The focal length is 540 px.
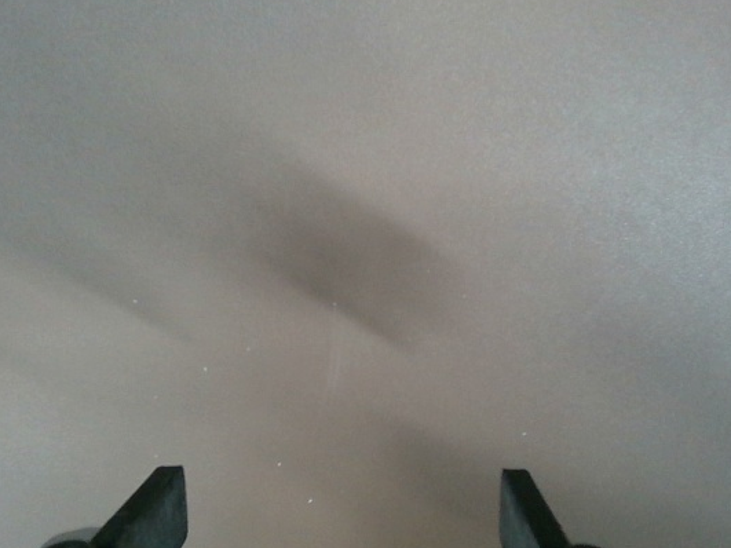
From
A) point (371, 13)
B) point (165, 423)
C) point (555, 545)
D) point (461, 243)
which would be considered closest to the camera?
point (555, 545)

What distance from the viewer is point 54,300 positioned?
240 mm

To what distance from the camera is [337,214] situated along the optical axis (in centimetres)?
21.1

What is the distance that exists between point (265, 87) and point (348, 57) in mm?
33

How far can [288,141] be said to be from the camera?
0.670 feet

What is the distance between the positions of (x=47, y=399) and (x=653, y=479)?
289 mm

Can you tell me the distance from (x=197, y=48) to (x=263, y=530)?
228 millimetres

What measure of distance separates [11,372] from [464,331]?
216 millimetres

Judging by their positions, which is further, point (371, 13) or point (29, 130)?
point (29, 130)

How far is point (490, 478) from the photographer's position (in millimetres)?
245

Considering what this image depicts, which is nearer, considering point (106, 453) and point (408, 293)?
point (408, 293)

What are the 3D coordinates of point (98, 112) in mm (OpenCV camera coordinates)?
(-103, -62, 209)

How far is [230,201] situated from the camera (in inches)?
8.46

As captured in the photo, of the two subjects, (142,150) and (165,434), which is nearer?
(142,150)

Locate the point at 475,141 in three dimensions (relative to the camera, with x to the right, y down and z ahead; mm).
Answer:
(40, -48, 196)

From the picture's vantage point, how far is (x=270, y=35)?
0.632 ft

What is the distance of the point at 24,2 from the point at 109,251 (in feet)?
0.31

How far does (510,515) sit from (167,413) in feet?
0.58

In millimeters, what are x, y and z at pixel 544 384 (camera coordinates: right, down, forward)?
(77, 48, 225)

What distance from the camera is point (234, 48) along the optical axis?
19.6cm

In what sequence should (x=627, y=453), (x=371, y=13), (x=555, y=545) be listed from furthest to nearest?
(x=627, y=453), (x=371, y=13), (x=555, y=545)

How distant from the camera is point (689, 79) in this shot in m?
0.18

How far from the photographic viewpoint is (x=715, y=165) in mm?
188
